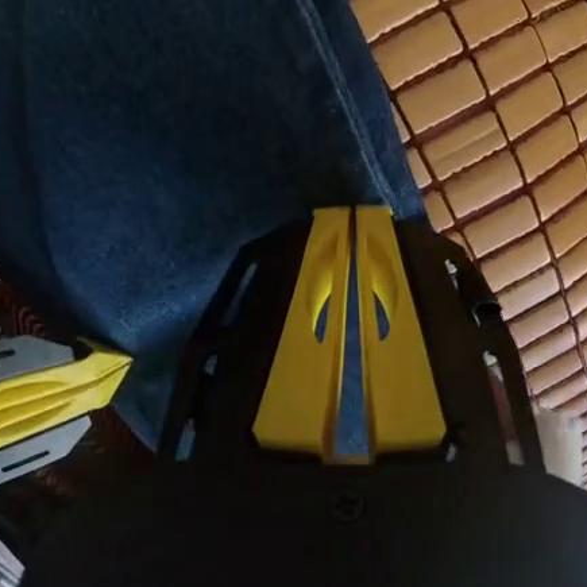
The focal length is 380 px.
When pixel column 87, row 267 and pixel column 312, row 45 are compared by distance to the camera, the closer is pixel column 312, row 45.
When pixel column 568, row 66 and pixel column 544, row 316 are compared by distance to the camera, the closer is pixel column 568, row 66.
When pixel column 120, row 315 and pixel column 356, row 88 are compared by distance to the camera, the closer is pixel column 356, row 88.
